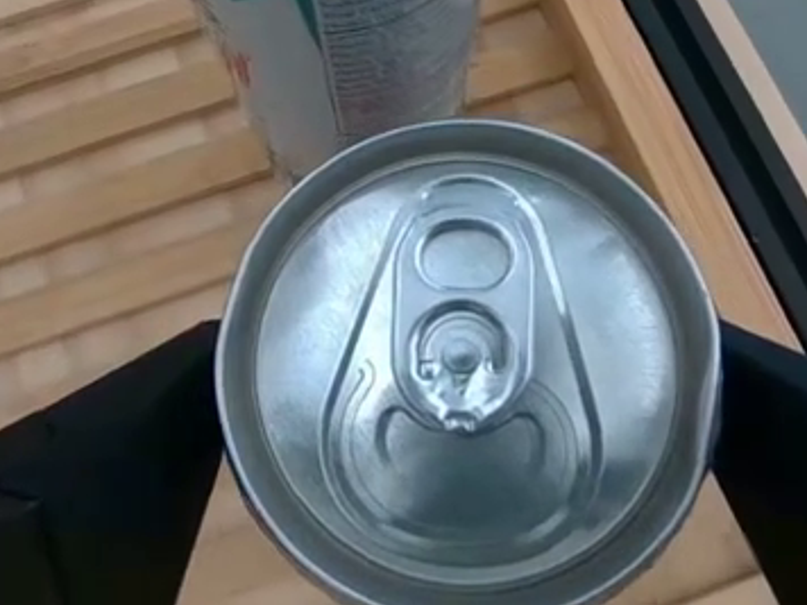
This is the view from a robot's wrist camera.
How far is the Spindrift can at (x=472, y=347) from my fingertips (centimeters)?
approx. 3.0 centimetres
